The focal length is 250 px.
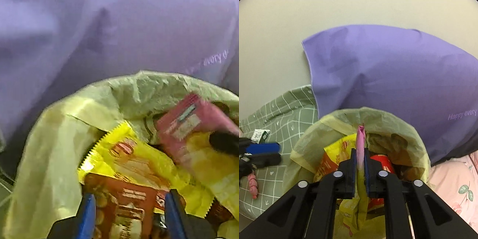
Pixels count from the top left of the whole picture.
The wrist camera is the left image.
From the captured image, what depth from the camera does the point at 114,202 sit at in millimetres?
203

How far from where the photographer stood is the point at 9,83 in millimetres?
238

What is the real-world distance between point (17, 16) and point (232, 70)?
0.870m

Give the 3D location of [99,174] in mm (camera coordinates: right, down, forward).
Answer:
(-18, 48, 213)

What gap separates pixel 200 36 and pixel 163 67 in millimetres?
174

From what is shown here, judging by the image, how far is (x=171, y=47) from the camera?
1.404ft

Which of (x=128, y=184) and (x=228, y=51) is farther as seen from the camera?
(x=228, y=51)

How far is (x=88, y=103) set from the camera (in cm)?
21.7

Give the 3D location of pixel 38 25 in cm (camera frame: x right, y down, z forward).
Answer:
(-8.3, -9.7, 23.7)

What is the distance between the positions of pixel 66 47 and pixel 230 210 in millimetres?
224

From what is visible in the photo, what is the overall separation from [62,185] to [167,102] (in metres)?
0.134

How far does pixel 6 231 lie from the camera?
18.1 cm

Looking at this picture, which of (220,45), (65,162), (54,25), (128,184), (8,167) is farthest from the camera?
(220,45)

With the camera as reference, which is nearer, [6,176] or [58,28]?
[58,28]

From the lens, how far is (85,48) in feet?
0.885

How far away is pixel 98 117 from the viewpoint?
0.227 meters

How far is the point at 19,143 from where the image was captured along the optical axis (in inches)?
10.20
